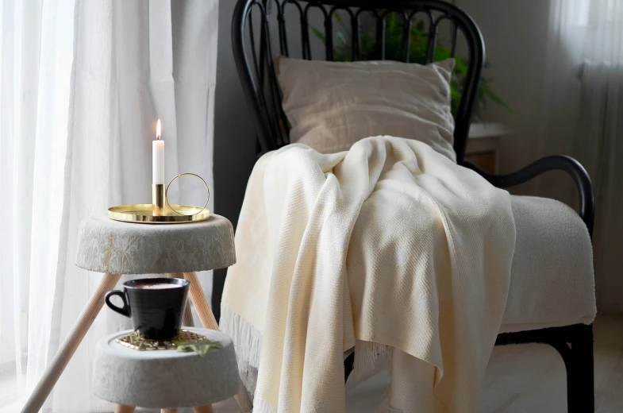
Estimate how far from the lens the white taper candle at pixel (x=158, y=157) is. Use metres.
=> about 1.992 metres
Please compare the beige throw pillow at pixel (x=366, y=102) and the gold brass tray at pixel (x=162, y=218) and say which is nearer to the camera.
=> the gold brass tray
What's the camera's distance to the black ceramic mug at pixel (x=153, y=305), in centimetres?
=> about 178.0 centimetres
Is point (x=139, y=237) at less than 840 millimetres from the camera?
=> no
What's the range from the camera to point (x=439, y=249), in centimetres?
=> about 205.9 centimetres
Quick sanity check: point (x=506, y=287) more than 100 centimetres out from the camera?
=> yes
